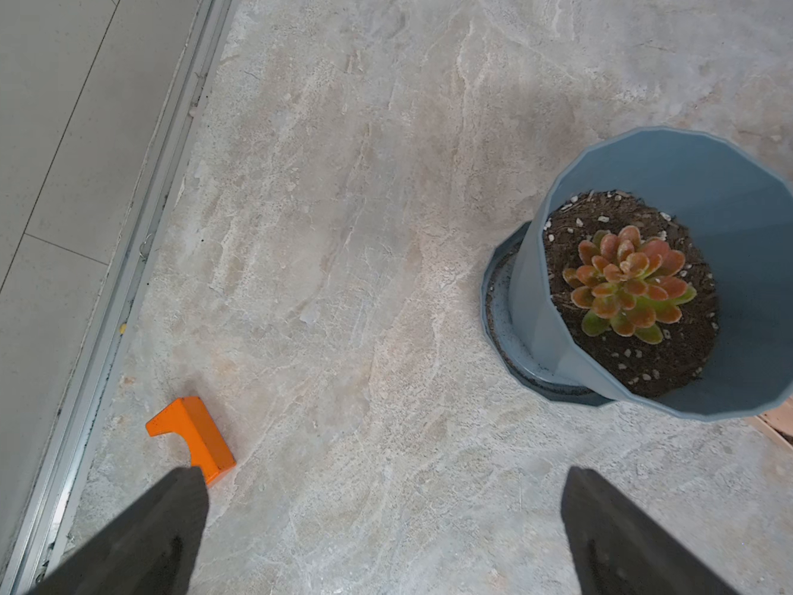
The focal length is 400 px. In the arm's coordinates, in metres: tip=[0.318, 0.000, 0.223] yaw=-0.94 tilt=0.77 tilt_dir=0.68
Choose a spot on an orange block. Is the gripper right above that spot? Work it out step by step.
Orange block: pixel (195, 432)
Spot straight below the gripper: (397, 416)
Error right in the image ≈ -0.141 m
Error up in the image ≈ -0.008 m
Image right, in the arm's axes = (cos(yaw), sin(yaw)) = (cos(-0.94), sin(-0.94)) = (0.590, -0.808)
Image up, in the arm's axes = (-sin(yaw), cos(yaw)) = (0.808, 0.590)
Move = error right × image right + error up × image up = -0.141 × (0.590, -0.808) + (-0.008) × (0.808, 0.590) = (-0.090, 0.109) m
Target = tip + move = (0.318, 0.000) + (-0.090, 0.109) = (0.228, 0.109) m
Length of the move = √((-0.090)² + 0.109²) = 0.141 m
Lined up (within 0.02 m)? 0.141 ≥ 0.02, so no
